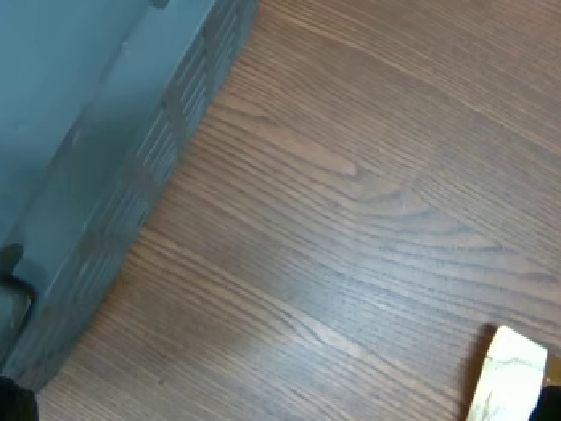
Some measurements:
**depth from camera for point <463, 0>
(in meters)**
0.443 meters.

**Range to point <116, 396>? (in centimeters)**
38.8 centimeters.

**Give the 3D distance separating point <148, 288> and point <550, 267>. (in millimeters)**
321 millimeters.

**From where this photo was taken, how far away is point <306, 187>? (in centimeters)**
41.5 centimeters.

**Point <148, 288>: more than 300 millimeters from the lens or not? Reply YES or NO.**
YES.

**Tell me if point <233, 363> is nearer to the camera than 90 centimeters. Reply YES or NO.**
YES.

